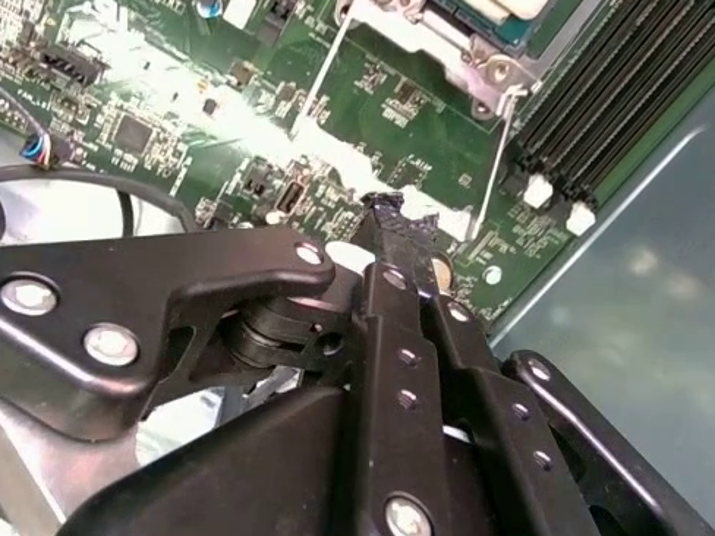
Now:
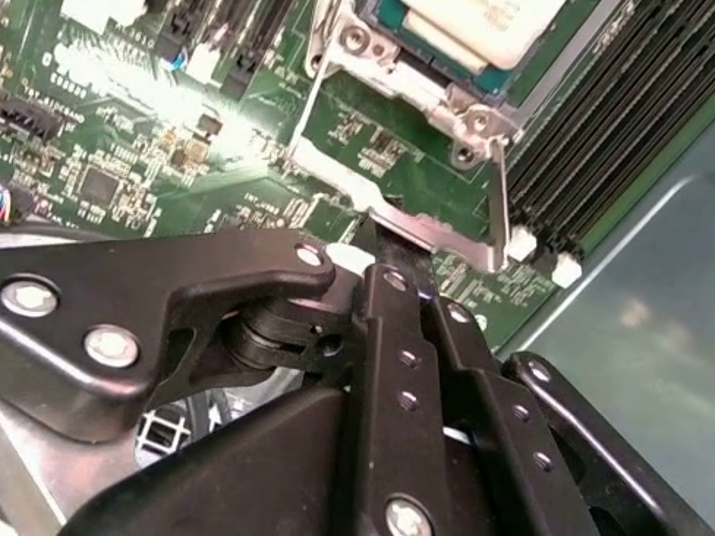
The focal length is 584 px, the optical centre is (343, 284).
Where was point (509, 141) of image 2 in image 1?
[527, 92]
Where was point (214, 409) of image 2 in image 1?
hidden
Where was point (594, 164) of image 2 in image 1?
[608, 116]
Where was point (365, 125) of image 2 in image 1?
[390, 75]
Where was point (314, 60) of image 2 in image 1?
[342, 11]
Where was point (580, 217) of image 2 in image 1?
[595, 167]
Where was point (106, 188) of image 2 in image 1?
[139, 135]
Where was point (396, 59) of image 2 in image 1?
[422, 9]
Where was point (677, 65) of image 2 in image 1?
[690, 17]
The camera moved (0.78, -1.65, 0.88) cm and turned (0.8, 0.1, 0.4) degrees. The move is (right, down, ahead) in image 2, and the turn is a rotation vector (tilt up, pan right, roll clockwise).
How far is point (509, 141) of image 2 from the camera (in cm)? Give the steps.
Same point in image 1: (527, 92)
Lens distortion: small
With the camera's turn undone = (527, 92) rotated by (-0.8, -0.1, -0.4) degrees = (524, 100)
Parallax in y = 100 − 141 = -41 px
Pixels from centre = 100 − 284 = -184 px
Depth = (focal length × move down − pixels from centre × move ahead) / parallax = (584 × (-1.65) − (-184) × 0.88) / (-41) = (-963.6 − (-161.92)) / (-41) = -801.68 / (-41) = 19.6 cm
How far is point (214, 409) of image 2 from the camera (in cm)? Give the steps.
Same point in image 1: hidden, so can't triangulate
Estimated depth ≈ 18.5 cm
